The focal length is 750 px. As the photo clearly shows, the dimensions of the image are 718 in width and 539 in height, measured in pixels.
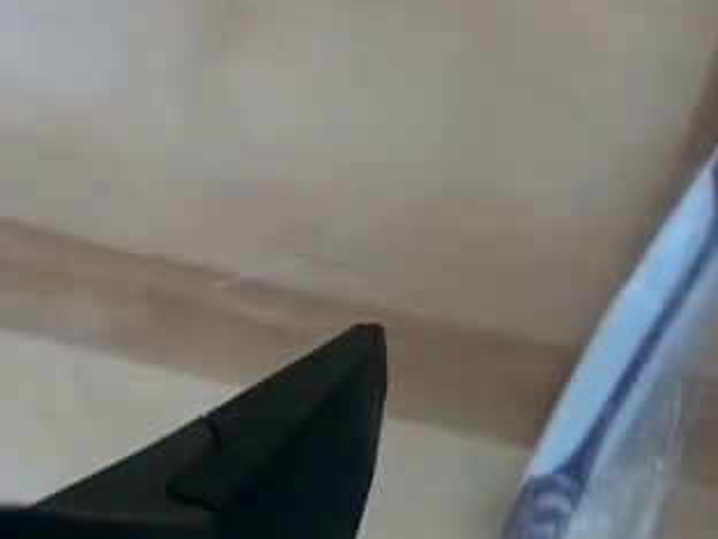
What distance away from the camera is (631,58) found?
11.2 centimetres

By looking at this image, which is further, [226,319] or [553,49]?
[226,319]

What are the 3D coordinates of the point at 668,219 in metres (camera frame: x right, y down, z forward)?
(0.051, -0.008, 0.116)

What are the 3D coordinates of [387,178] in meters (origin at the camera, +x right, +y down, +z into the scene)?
(0.005, -0.015, 0.123)

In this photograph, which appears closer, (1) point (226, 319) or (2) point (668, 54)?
(2) point (668, 54)

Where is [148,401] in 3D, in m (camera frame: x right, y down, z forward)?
(-0.036, 0.023, 0.141)

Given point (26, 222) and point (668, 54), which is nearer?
point (668, 54)

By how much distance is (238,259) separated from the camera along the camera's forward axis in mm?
131

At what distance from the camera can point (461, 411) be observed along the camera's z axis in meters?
0.133

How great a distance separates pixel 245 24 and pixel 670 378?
0.092m

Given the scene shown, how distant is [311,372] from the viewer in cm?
9.0

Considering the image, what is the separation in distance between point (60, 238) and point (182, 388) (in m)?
0.032

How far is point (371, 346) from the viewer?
0.101 metres

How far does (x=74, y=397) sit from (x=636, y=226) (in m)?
0.102

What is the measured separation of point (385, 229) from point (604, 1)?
0.051 meters

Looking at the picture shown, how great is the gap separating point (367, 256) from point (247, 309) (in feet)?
0.074

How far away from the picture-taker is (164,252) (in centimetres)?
13.2

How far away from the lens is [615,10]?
110 mm

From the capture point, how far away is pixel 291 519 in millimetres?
76

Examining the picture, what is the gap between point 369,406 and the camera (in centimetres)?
9.9

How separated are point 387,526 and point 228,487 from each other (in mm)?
83
